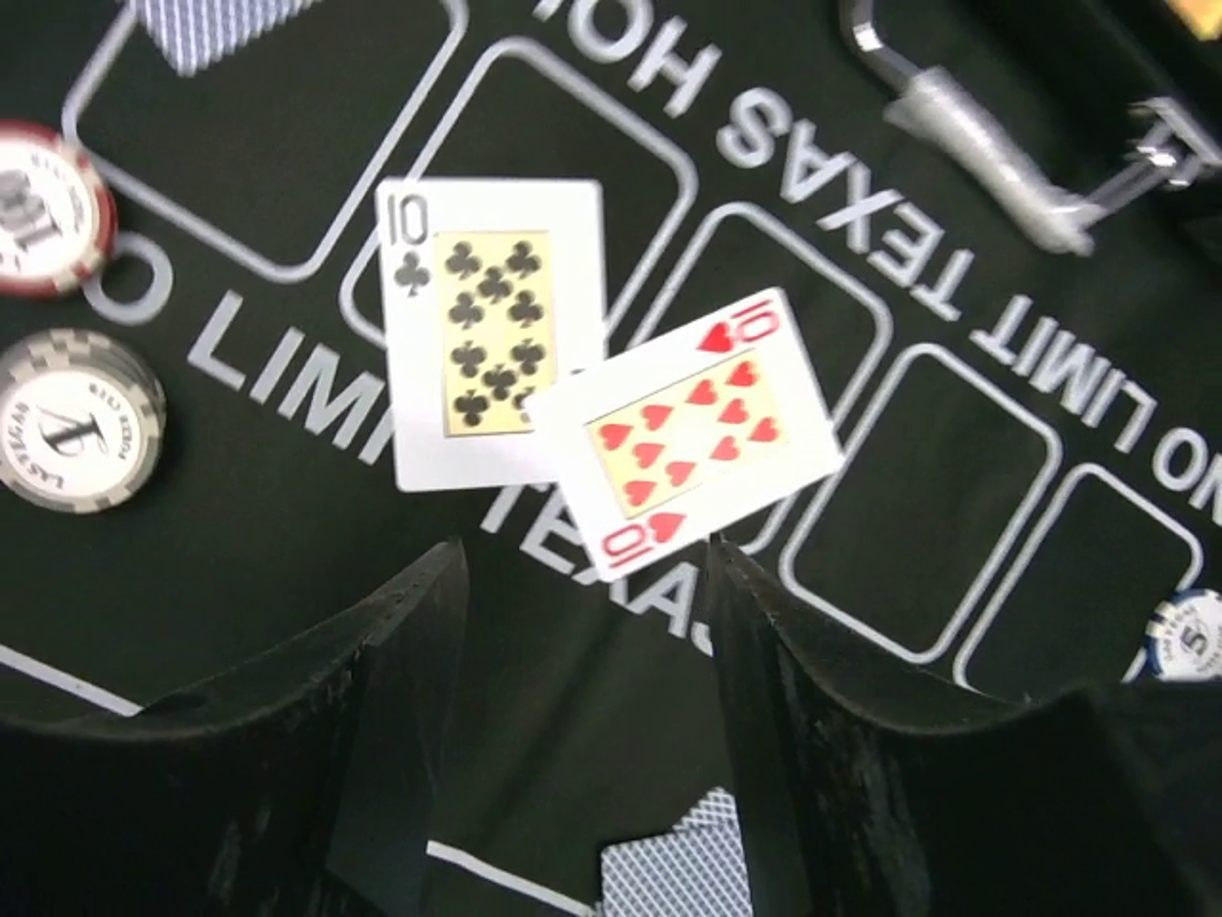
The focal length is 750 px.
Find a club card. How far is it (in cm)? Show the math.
Position in the image: (493, 300)
Edge pixels: (488, 180), (500, 484)
Span in the image = sqrt((500 - 488)^2 + (484 - 180)^2) = 304 px
Physical span: about 8.7 cm
Distance from the camera = focal length * physical span / span in the image = 750 * 8.7 / 304 = 21.5 cm
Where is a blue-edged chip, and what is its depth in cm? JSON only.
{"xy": [1186, 625], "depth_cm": 27.8}
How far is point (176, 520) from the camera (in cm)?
20.6
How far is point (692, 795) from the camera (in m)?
0.25
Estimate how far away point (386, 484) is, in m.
0.22
